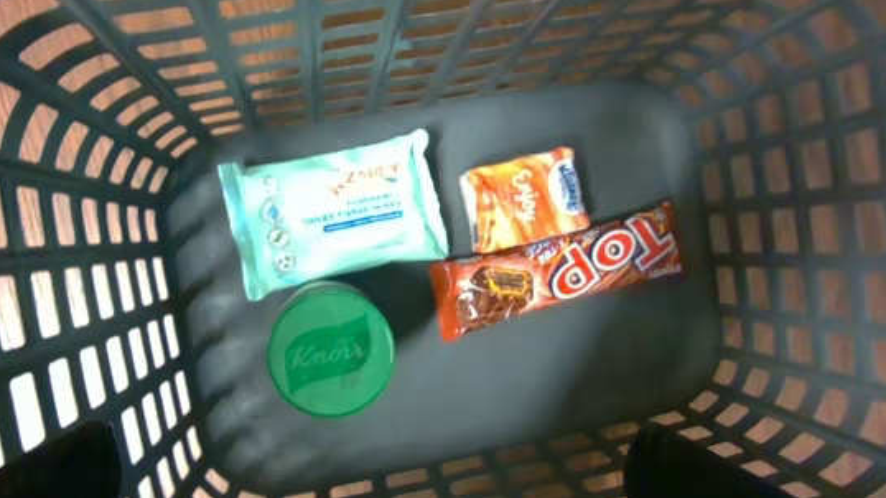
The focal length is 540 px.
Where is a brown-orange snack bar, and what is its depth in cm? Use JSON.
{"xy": [516, 281], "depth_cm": 34.7}
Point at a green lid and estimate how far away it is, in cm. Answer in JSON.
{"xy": [333, 337], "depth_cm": 27.1}
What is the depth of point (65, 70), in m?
0.195
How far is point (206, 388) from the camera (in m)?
0.346
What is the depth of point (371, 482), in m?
0.339
